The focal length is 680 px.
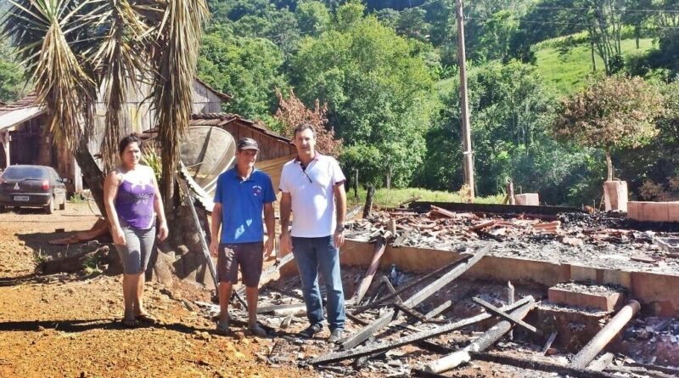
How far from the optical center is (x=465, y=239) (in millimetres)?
9898

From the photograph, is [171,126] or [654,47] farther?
[654,47]

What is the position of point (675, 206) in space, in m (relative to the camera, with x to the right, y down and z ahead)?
(5.14, 0.27, 10.40)

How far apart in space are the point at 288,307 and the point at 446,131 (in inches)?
1118

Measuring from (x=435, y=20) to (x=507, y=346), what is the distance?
6536 cm

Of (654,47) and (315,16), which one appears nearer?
(654,47)

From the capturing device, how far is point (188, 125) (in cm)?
880

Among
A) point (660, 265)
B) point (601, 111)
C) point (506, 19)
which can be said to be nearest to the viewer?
point (660, 265)

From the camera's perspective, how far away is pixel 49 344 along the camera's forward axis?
18.1ft

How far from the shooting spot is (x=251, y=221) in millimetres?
5883

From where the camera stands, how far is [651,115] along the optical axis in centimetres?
1952

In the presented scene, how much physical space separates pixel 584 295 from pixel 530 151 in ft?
75.7

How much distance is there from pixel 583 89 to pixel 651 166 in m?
3.44

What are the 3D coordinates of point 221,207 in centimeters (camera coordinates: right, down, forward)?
(-104, 16, 595)

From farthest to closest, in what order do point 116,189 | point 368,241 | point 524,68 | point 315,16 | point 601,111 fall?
point 315,16
point 524,68
point 601,111
point 368,241
point 116,189

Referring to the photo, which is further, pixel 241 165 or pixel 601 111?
pixel 601 111

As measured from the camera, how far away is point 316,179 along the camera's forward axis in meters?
5.81

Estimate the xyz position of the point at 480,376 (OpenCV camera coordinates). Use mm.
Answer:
(1132, 1503, 5441)

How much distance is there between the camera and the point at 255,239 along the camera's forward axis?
5910 millimetres

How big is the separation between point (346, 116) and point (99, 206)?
23.7 meters

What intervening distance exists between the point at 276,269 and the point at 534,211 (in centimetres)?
622

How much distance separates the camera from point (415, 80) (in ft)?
117

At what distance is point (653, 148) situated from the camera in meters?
21.0
